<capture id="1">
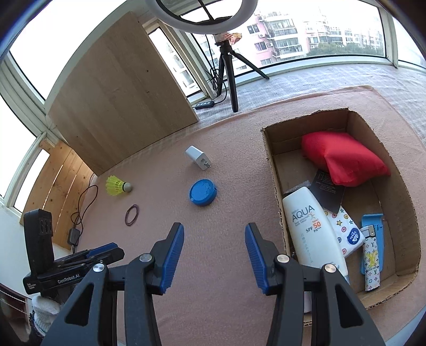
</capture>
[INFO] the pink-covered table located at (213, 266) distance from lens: 22.0 cm
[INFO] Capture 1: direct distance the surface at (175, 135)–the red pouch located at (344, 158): 42.7 cm
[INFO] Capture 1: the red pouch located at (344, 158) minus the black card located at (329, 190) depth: -3.3 cm
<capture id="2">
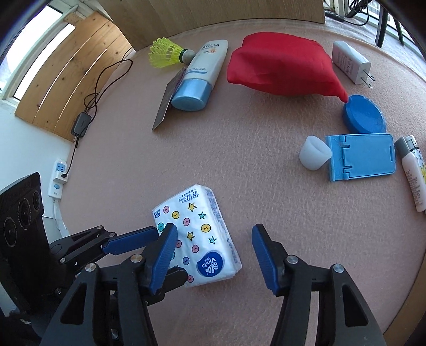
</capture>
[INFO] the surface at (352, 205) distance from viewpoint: 9.6 cm
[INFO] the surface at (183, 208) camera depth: 12.3 cm
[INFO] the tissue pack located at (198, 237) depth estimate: 11.3 cm
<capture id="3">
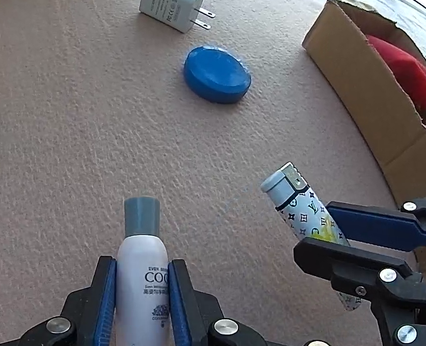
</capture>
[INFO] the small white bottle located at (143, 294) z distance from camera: 10.5 cm
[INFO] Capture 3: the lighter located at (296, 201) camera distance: 14.1 cm
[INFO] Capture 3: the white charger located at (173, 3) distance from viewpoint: 22.2 cm
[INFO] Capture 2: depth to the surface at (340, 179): 10.3 cm
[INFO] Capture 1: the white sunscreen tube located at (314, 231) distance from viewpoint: 13.5 cm
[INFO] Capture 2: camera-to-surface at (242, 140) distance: 14.7 cm
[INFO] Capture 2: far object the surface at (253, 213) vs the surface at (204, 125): The surface at (204, 125)
